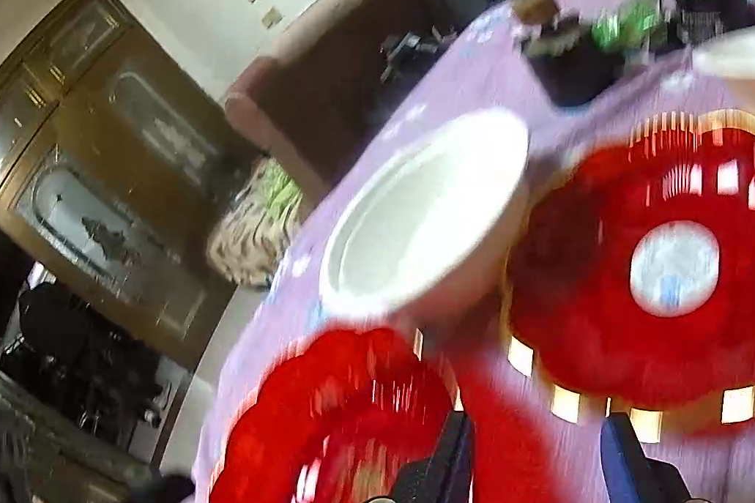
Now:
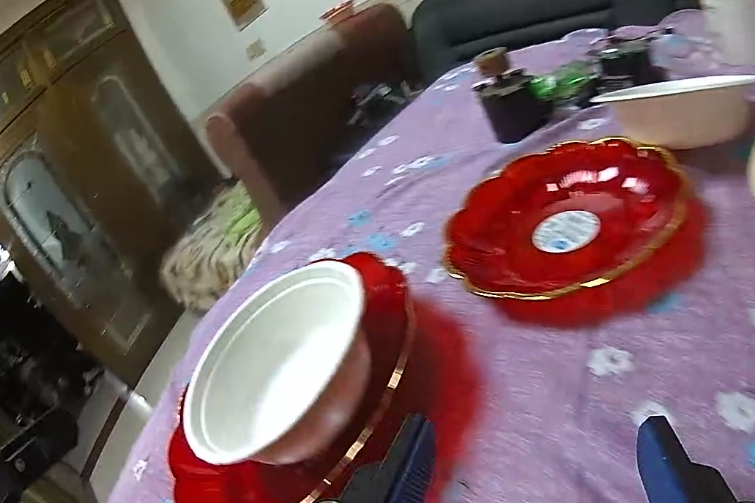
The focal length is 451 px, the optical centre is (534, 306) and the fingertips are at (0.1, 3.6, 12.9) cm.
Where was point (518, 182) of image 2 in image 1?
[599, 187]
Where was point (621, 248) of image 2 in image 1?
out of view
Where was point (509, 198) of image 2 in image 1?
[588, 211]
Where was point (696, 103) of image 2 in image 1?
out of view
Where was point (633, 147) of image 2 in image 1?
out of view
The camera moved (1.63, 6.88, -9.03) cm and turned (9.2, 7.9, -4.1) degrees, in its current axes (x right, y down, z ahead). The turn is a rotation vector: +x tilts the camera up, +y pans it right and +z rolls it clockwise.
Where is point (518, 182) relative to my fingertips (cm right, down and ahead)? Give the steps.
In image 1: (599, 187)
Lens distortion: small
Corrected for the turn = (599, 187) rotated by (-9.2, -7.9, 4.1) degrees = (541, 265)
Parallax in y = 265 − 182 = 83 px
Pixels from centre = 265 − 306 = -41 px
Depth = (focal length × move down − pixels from centre × move ahead) ÷ parallax = (451 × 6.88 − (-41) × (-9.03)) ÷ 83 = (3102.88 − 370.23) ÷ 83 = 2732.65 ÷ 83 = 32.9 cm
Right of the camera ≈ -1.2 cm
Down from the camera ≈ -9.3 cm
From the fingertips = (right, down, depth) − fingertips = (-1.2, -9.3, 32.9) − (0.1, 3.6, 12.9) = (-1.3, -12.9, 20.0) cm
Would the fingertips close on that exact spot? no
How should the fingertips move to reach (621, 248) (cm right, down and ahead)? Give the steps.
In image 1: out of view, so can't triangulate
Estimated depth ≈ 27.2 cm
Right of the camera = (x − centre x) × depth ÷ focal length = (621 − 534) × 27.2 ÷ 451 = 5.2 cm
Down from the camera = (y − centre y) × depth ÷ focal length = (248 − 306) × 27.2 ÷ 451 = -3.5 cm
From the fingertips = (right, down, depth) − fingertips = (5.2, -3.5, 27.2) − (0.1, 3.6, 12.9) = (5.1, -7.1, 14.3) cm
Would the fingertips close on that exact spot? no
